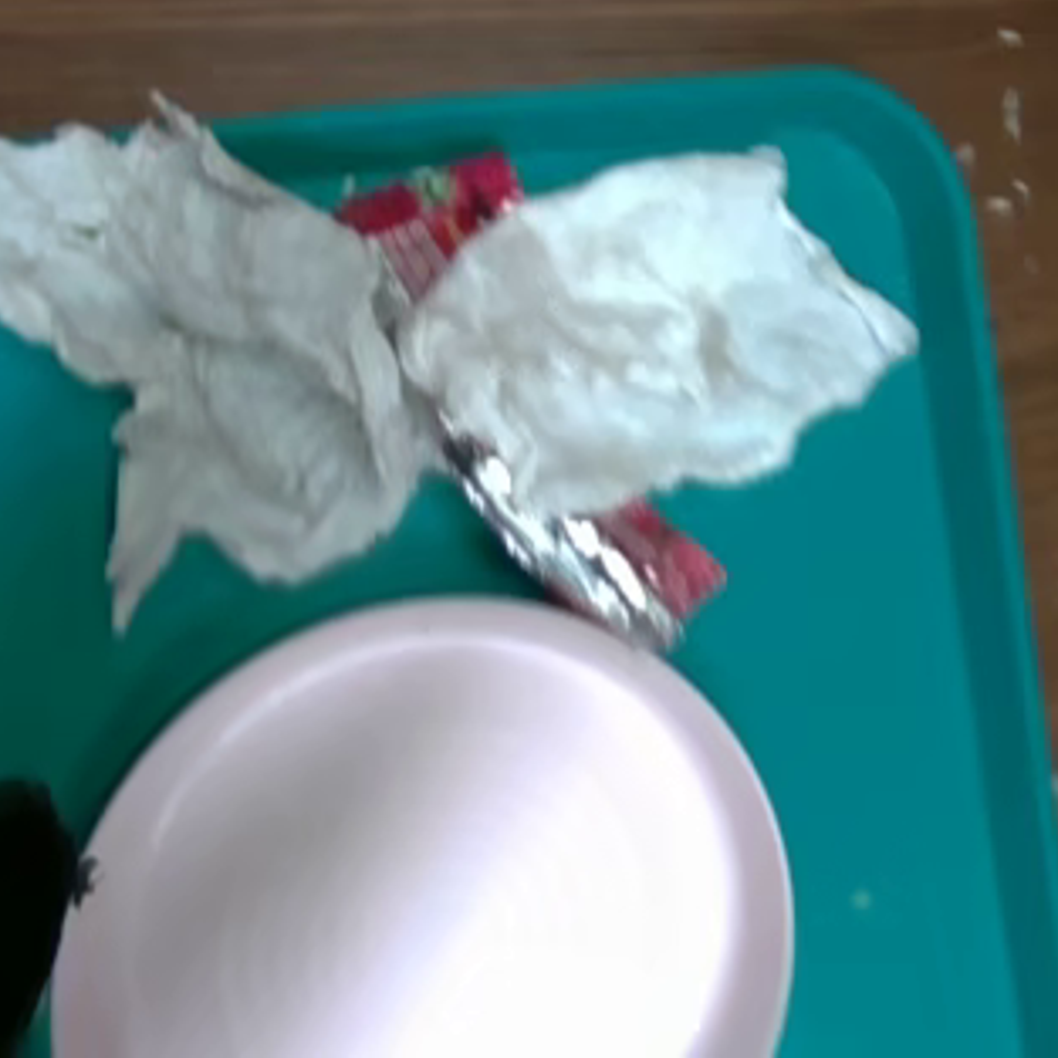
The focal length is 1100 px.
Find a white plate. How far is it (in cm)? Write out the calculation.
Position in the image: (437, 853)
Opposite edges: (99, 829), (775, 829)
Size in pixels = 775 − 99 = 676 px
Actual size ≈ 17.4 cm
Distance from the camera = focal length × actual size / size in pixels = 1100 × 17.4 / 676 = 28.3 cm
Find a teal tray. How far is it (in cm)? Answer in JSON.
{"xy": [856, 654], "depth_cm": 32.9}
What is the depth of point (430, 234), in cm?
27.1
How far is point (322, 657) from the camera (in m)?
0.28
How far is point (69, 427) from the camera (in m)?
0.27
